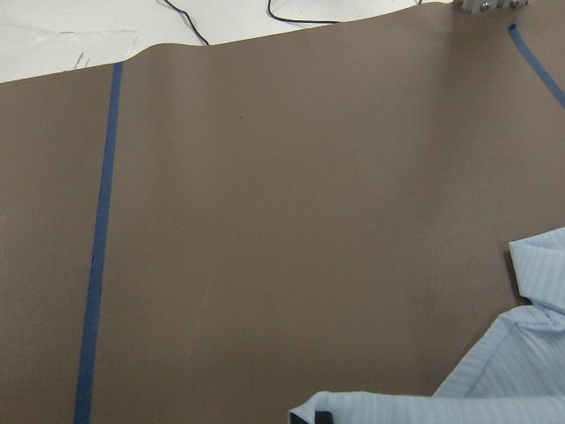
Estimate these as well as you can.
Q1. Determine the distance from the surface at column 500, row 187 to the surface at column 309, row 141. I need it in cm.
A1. 15.4 centimeters

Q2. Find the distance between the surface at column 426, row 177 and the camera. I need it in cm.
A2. 32.1 centimeters

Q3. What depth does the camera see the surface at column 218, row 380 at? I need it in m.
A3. 0.251 meters

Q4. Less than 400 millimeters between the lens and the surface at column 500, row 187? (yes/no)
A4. yes

